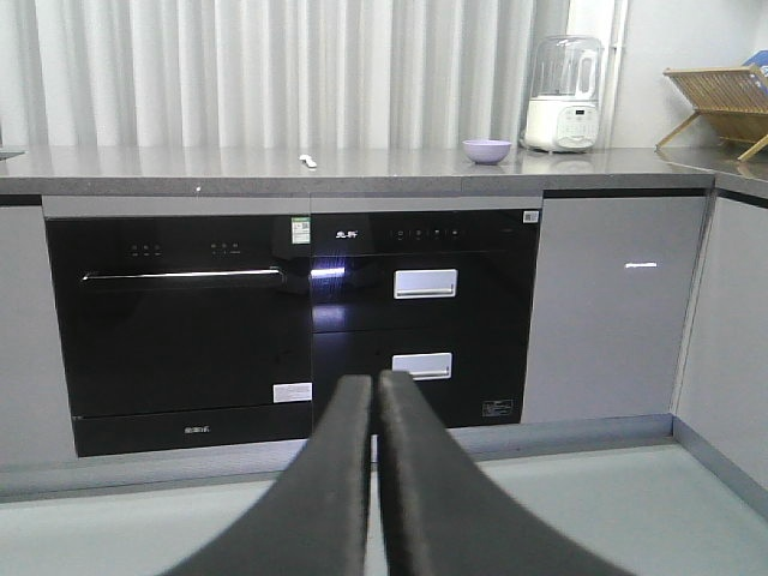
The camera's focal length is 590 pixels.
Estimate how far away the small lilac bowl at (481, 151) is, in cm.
156.4
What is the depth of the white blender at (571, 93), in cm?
186.8
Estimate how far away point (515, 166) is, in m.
1.601
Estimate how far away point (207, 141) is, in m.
1.952
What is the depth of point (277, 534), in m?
0.066
